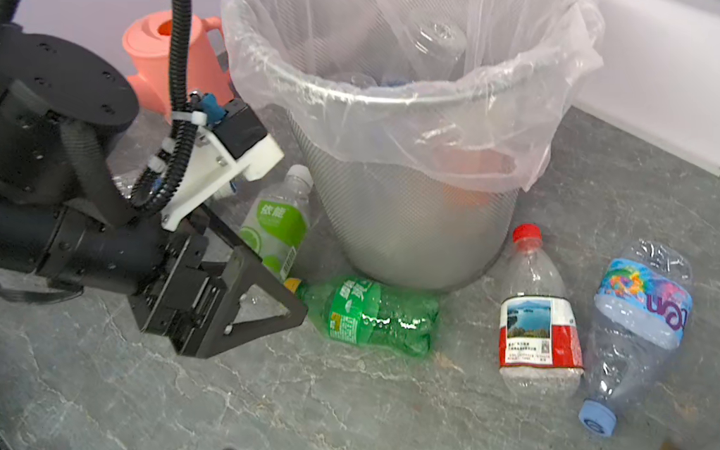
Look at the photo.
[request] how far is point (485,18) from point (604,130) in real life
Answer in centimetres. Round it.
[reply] Around 29 cm.
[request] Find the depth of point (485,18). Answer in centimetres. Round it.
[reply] Somewhere near 45 cm.
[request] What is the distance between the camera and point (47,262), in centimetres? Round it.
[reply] That's 29 cm.
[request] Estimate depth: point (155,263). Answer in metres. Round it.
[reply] 0.32 m from the camera.
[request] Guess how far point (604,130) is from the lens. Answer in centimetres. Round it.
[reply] Maybe 63 cm.
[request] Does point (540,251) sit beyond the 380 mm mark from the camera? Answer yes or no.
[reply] yes
